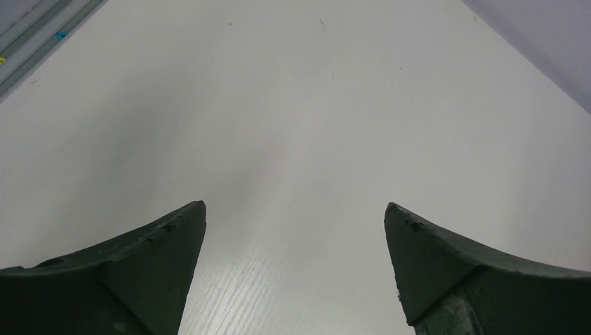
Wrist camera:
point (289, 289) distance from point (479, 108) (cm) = 40
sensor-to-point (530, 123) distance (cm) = 50
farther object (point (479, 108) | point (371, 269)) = point (479, 108)
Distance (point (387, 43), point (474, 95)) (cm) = 17
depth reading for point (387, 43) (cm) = 43
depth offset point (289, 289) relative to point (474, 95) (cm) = -16
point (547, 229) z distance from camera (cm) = 46
